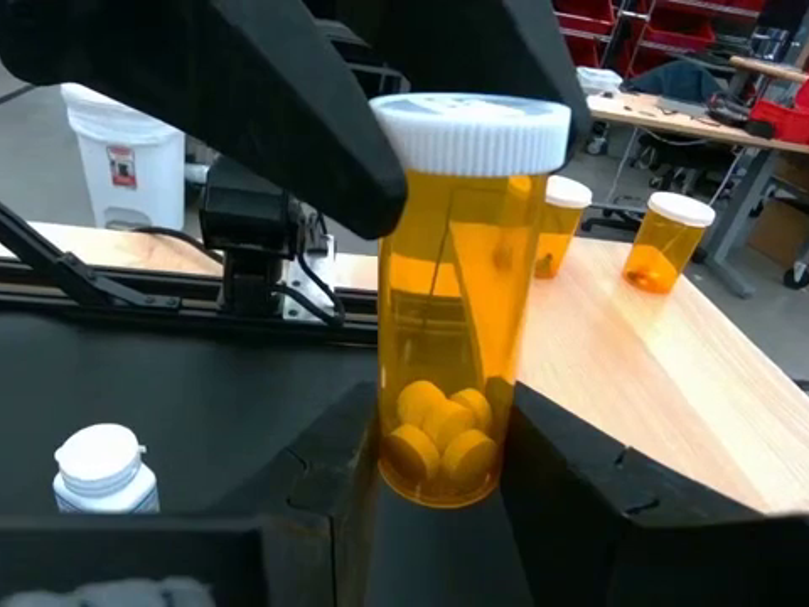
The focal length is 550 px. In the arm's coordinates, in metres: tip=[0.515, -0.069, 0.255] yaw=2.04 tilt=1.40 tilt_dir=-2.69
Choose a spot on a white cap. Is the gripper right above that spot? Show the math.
White cap: at (472, 139)
Going straight down, the gripper lands at: (432, 398)
Gap right in the image ≈ -0.007 m, after correcting for the viewing angle (in raw pixels, the point is right of the landing spot)
Gap up in the image ≈ -0.021 m, after correcting for the viewing angle (in raw pixels, the point is above the landing spot)
Image right, in the arm's axes = (cos(yaw), sin(yaw)) = (cos(2.04), sin(2.04)) = (-0.452, 0.892)
Image up, in the arm's axes = (-sin(yaw), cos(yaw)) = (-0.892, -0.452)
Move = gap right × image right + gap up × image up = -0.007 × (-0.452, 0.892) + (-0.021) × (-0.892, -0.452) = (0.022, 0.003) m
Goal = tip + move = (0.515, -0.069) + (0.022, 0.003) = (0.537, -0.066) m
Length of the move = √(0.022² + 0.003²) = 0.022 m
Lined up (within 0.02 m)? 0.022 ≥ 0.02, so no
